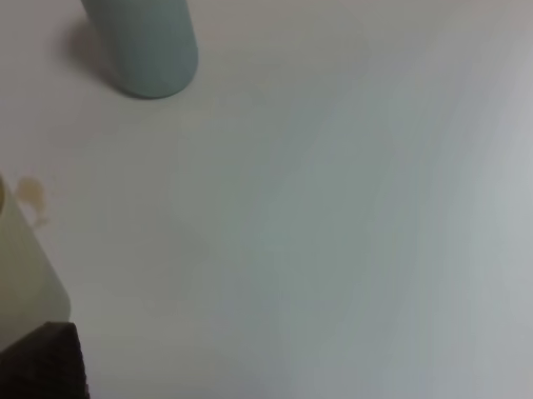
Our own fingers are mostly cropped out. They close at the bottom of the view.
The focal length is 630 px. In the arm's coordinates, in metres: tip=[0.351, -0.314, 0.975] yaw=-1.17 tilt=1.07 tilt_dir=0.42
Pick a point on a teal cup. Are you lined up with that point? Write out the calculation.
Teal cup: at (138, 26)
Spot straight below the gripper: below the image
Offset right in the image ≈ -0.132 m
Offset up in the image ≈ 0.298 m
Image right, in the arm's axes = (cos(yaw), sin(yaw)) = (cos(-1.17), sin(-1.17)) = (0.390, -0.921)
Image up, in the arm's axes = (-sin(yaw), cos(yaw)) = (0.921, 0.390)
Move = offset right × image right + offset up × image up = -0.132 × (0.390, -0.921) + 0.298 × (0.921, 0.390) = (0.223, 0.238) m
Goal = tip + move = (0.351, -0.314) + (0.223, 0.238) = (0.574, -0.076) m
Length of the move = √(0.223² + 0.238²) = 0.326 m
Lined up (within 0.02 m)? 0.326 ≥ 0.02, so no
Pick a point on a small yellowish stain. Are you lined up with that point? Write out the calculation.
Small yellowish stain: at (28, 191)
Spot straight below the gripper: below the image
Offset right in the image ≈ -0.209 m
Offset up in the image ≈ 0.227 m
Image right, in the arm's axes = (cos(yaw), sin(yaw)) = (cos(-1.17), sin(-1.17)) = (0.390, -0.921)
Image up, in the arm's axes = (-sin(yaw), cos(yaw)) = (0.921, 0.390)
Move = offset right × image right + offset up × image up = -0.209 × (0.390, -0.921) + 0.227 × (0.921, 0.390) = (0.128, 0.281) m
Goal = tip + move = (0.351, -0.314) + (0.128, 0.281) = (0.479, -0.033) m
Length of the move = √(0.128² + 0.281²) = 0.309 m
Lined up (within 0.02 m)? 0.309 ≥ 0.02, so no
